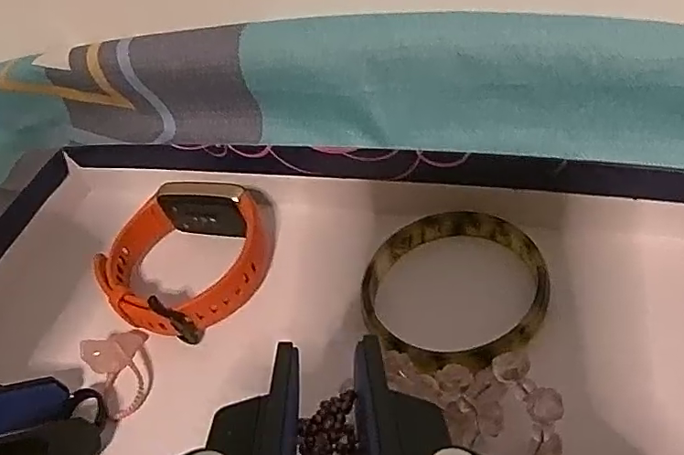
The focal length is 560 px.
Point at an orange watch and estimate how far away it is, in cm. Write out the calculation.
Position in the image: (212, 209)
Edges: (127, 321), (254, 193)
Size in pixels = √((254 - 127)² + (321 - 193)²) = 180 px
True size ≈ 6.7 cm
Distance from the camera = focal length · true size / size in pixels = 560 · 6.7 / 180 = 20.8 cm
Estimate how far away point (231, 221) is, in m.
0.22
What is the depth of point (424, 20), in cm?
23.7
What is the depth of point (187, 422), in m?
0.17
